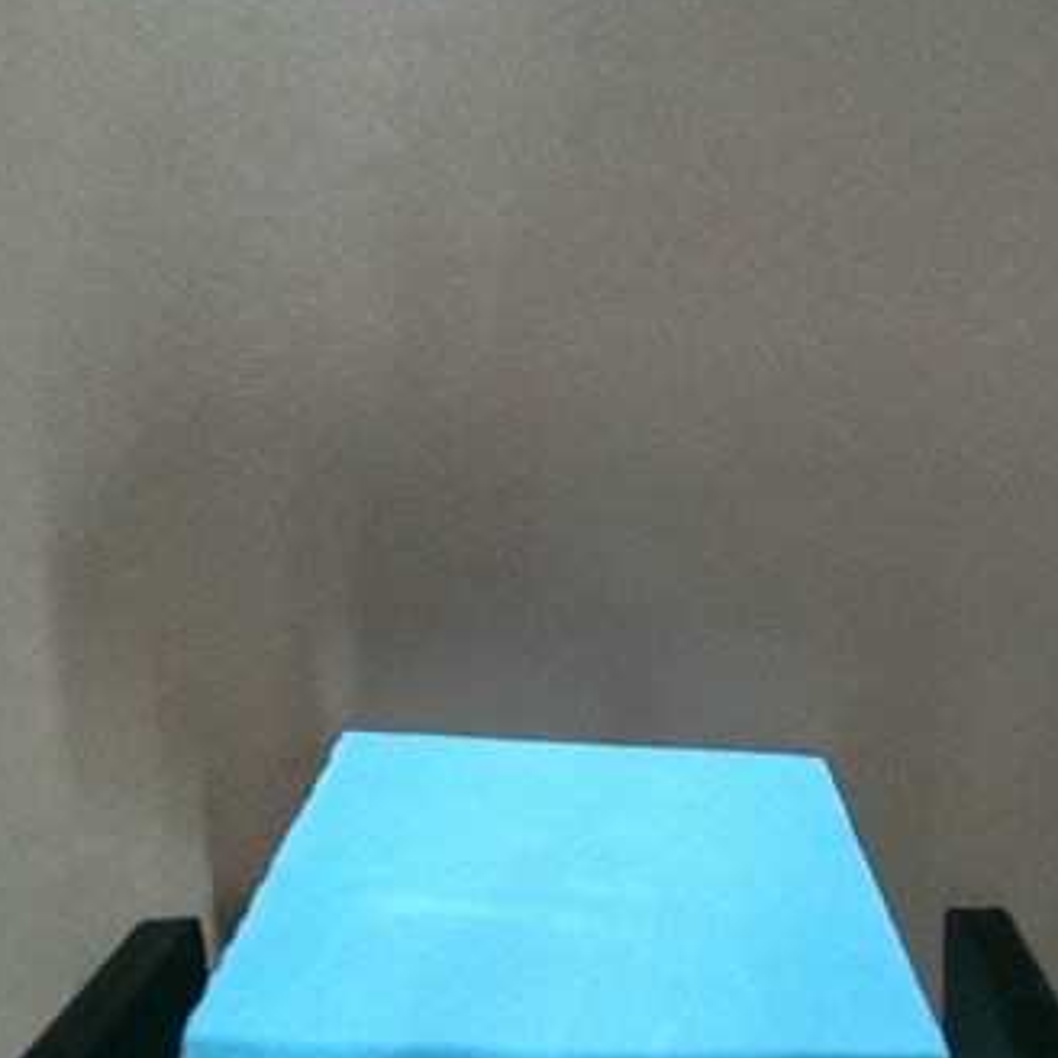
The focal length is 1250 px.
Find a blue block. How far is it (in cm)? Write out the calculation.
Position in the image: (546, 991)
Edges: (208, 990), (917, 990)
Apparent span = 917 - 208 = 709 px
Real span ~ 6.0 cm
Depth = focal length * real span / apparent span = 1250 * 6.0 / 709 = 10.6 cm
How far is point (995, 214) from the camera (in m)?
0.146
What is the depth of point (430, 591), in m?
0.152
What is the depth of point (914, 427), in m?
0.150
